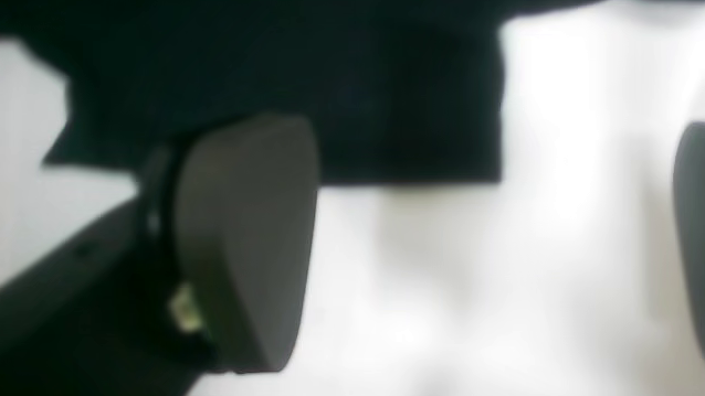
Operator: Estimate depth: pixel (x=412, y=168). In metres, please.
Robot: 0.212 metres.
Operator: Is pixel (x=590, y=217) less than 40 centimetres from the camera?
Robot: Yes.
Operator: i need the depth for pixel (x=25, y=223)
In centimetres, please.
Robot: 31.3 centimetres.
